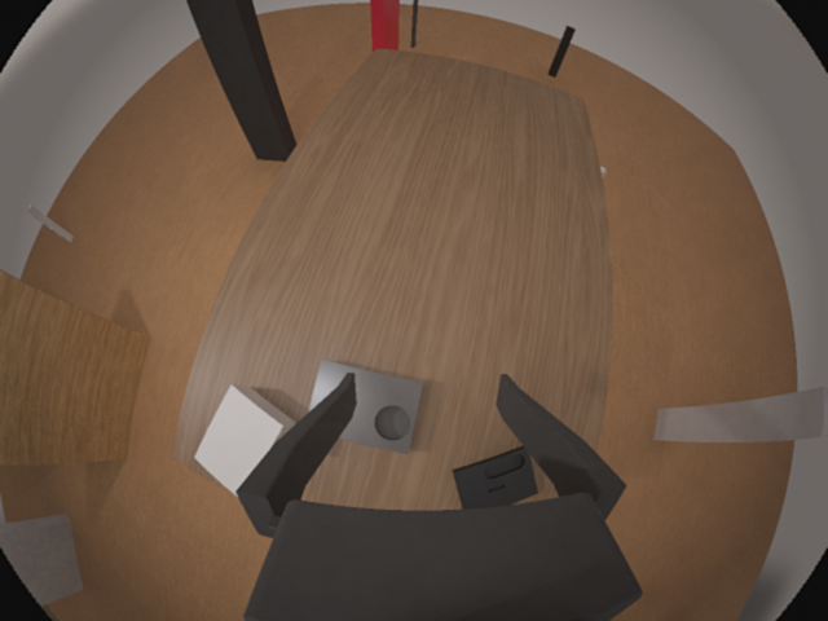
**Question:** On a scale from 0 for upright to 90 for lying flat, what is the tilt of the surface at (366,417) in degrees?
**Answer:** 89 deg

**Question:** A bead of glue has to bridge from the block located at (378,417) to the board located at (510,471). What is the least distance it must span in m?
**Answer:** 0.07 m

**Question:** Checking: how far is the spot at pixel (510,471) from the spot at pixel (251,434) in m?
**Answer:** 0.35 m

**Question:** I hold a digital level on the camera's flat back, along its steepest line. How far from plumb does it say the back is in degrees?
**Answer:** 73 deg

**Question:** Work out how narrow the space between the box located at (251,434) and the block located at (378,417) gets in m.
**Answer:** 0.02 m

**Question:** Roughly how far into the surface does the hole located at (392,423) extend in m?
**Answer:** 0.02 m

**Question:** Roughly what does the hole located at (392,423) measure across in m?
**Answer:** 0.05 m

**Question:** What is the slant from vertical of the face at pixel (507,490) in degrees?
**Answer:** 88 deg

